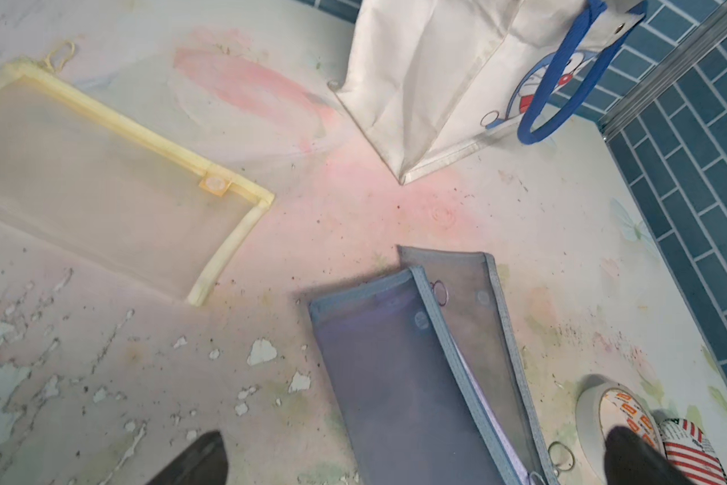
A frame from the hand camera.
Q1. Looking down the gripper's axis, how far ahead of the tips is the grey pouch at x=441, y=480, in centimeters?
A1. 11.9 centimeters

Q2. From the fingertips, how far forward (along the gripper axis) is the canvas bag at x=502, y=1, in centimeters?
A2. 29.8 centimeters

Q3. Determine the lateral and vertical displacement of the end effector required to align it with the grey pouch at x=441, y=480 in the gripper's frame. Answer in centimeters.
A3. 2.0 centimeters right / 22.1 centimeters down

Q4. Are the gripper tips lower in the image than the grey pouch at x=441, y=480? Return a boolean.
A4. false

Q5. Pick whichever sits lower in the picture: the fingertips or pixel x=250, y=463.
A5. pixel x=250, y=463

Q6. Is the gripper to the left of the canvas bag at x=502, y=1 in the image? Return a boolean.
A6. true

